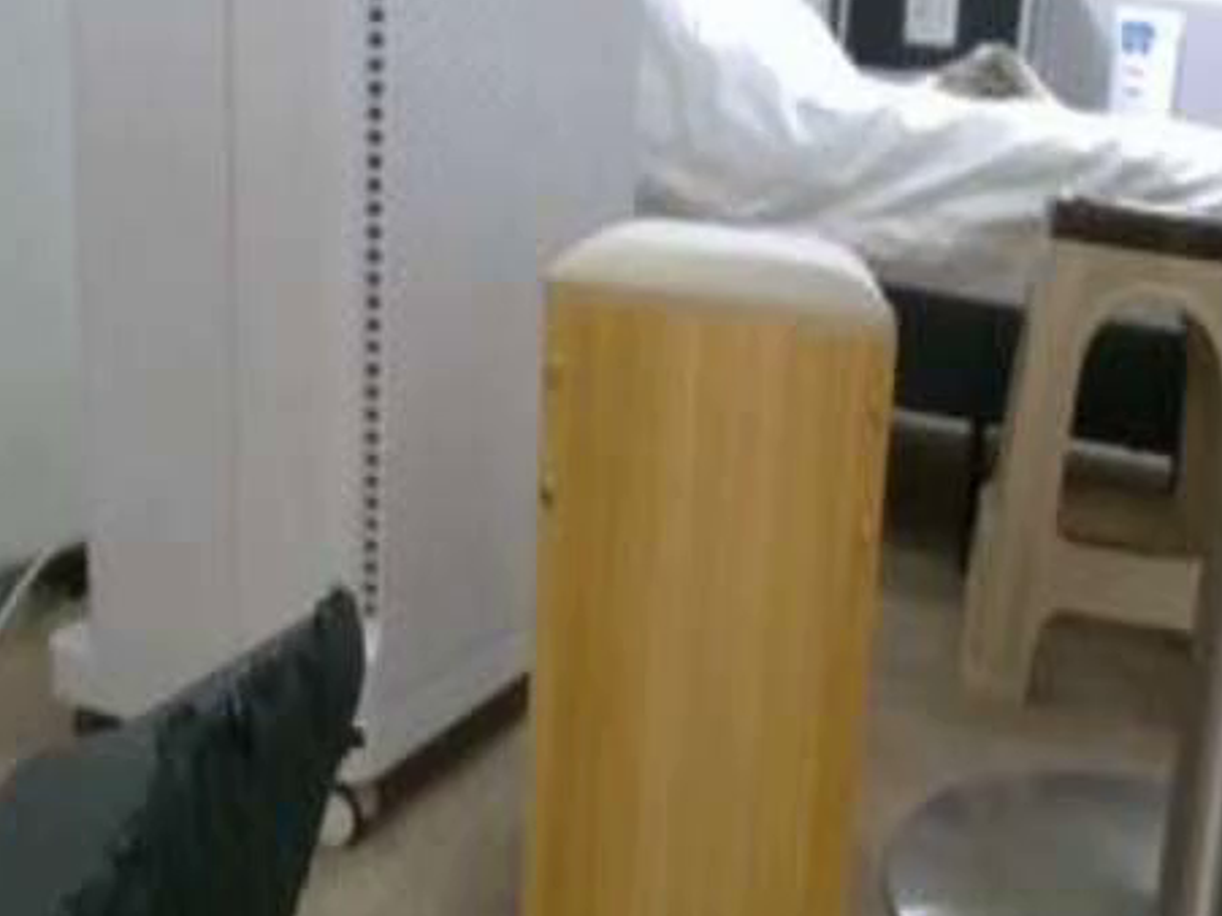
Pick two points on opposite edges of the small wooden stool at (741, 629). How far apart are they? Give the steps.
True span ≈ 22.8 cm
Edges: (540, 614), (867, 639)
Span in pixels = √((867 − 540)² + (639 − 614)²) = 328 px
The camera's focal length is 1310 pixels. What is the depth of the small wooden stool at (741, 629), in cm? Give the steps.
Distance from the camera = focal length × true span / span in pixels = 1310 × 22.8 / 328 = 91.1 cm
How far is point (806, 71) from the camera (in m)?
2.077
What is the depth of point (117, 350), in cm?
109.5
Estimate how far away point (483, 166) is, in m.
1.168
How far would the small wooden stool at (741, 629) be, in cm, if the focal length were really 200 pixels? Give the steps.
Distance from the camera = focal length × true span / span in pixels = 200 × 22.8 / 328 = 13.9 cm
